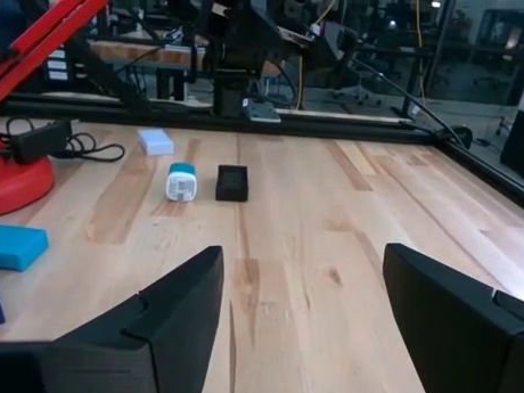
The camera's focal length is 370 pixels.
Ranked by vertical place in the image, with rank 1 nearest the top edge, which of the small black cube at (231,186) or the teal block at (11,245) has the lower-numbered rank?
the small black cube

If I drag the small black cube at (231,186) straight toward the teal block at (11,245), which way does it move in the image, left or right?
left

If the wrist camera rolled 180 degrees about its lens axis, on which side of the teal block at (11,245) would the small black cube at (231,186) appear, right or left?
left

